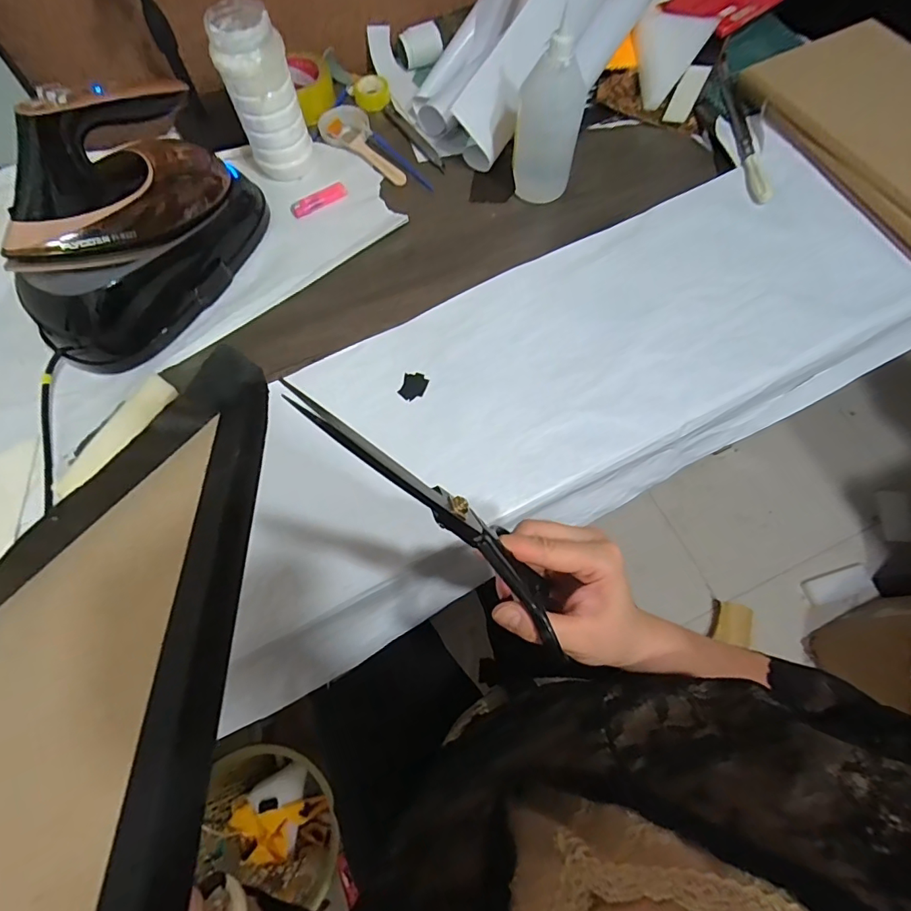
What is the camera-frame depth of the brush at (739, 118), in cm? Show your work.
Opposite edges: (716, 63), (763, 204)
Physical size parallel to the image plane ≈ 21.1 cm
Apparent size = sqrt((763 - 716)^2 + (204 - 63)^2) = 149 px
Focal length ≈ 490 px
Depth = focal length * physical size / apparent size = 490 * 21.1 / 149 = 69.4 cm
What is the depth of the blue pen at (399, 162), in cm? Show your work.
Opposite edges: (371, 134), (432, 191)
Physical size parallel to the image plane ≈ 11.4 cm
Apparent size = sqrt((432 - 371)^2 + (191 - 134)^2) = 83 px
Depth = focal length * physical size / apparent size = 490 * 11.4 / 83 = 67.3 cm
